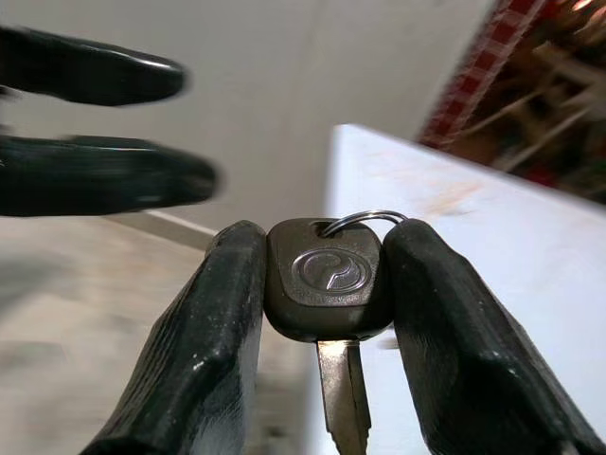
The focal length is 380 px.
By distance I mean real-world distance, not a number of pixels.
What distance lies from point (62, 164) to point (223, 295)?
6.9 centimetres

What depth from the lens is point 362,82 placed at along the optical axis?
2.706 feet

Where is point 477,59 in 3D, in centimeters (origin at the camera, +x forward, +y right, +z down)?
(77.5, 35.6, -32.7)

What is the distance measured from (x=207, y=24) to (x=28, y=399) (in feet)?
2.836

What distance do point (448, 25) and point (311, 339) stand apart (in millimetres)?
851

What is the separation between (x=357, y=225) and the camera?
0.334ft

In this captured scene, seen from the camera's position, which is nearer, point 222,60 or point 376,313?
point 376,313

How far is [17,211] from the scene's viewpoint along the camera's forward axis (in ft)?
0.335

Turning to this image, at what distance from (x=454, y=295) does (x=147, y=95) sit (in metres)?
0.154

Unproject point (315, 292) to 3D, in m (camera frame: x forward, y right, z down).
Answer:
(0.087, 0.003, 0.016)

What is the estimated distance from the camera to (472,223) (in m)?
0.377

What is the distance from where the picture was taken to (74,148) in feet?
0.347

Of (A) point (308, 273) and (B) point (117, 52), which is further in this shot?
(B) point (117, 52)

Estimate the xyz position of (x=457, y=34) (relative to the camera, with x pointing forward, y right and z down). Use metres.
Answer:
(0.770, 0.314, -0.375)

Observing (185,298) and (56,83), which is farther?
(56,83)

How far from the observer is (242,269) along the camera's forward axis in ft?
0.244

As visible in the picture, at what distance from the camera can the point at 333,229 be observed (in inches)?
3.88

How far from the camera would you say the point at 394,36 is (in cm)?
78.1

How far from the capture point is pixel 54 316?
89.7 centimetres

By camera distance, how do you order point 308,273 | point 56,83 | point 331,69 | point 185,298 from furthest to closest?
point 331,69
point 56,83
point 308,273
point 185,298

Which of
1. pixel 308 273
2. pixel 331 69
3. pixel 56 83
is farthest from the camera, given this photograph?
pixel 331 69

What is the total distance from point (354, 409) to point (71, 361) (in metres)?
0.962

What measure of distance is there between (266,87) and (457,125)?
428mm
